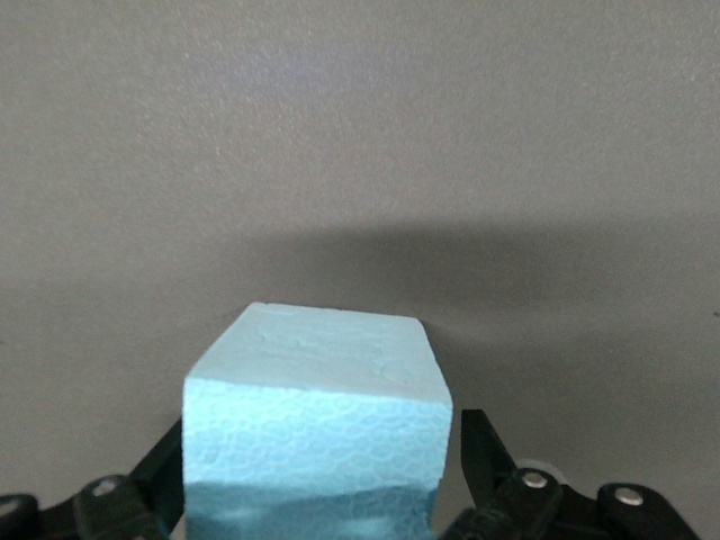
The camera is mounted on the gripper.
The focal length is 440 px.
From the lens, the spot at (x=649, y=35) is about 13 cm away.
The spot at (x=566, y=272) sits 15 cm from the camera.
The Euclidean distance from the spot at (x=221, y=68) to the spot at (x=649, y=35) measures 13 cm.
